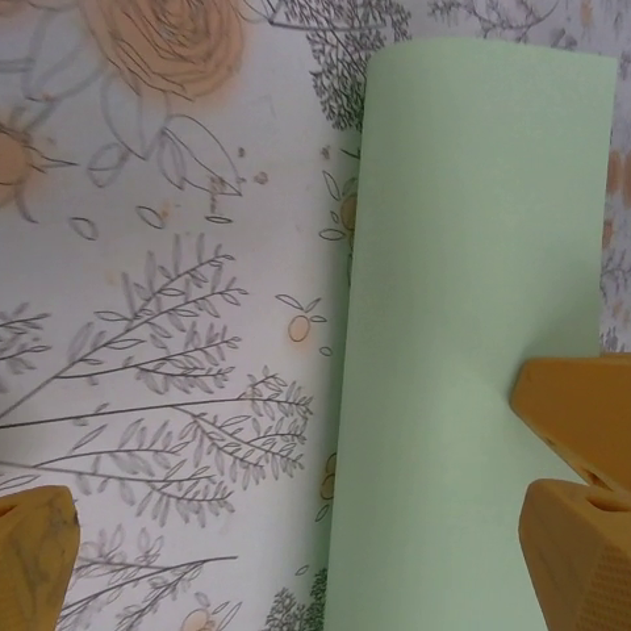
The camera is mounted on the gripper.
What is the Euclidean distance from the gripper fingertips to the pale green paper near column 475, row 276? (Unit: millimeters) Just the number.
81
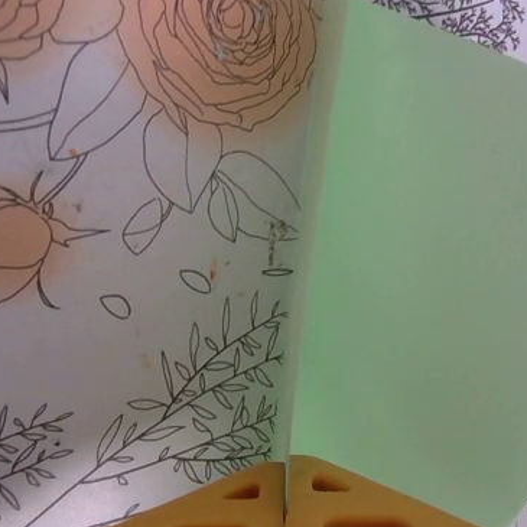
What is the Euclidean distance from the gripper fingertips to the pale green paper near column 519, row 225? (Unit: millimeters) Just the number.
95
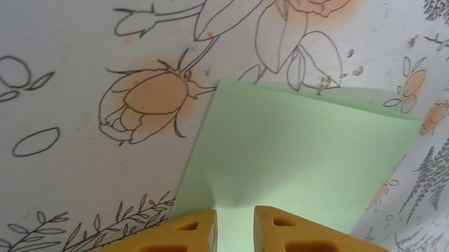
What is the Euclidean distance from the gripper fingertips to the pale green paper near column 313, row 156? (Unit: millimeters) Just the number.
34
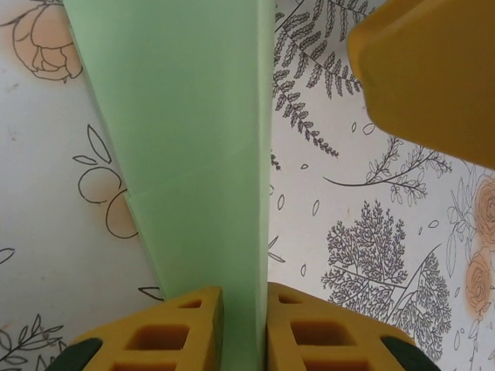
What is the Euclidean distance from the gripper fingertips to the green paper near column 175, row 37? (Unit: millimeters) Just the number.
71
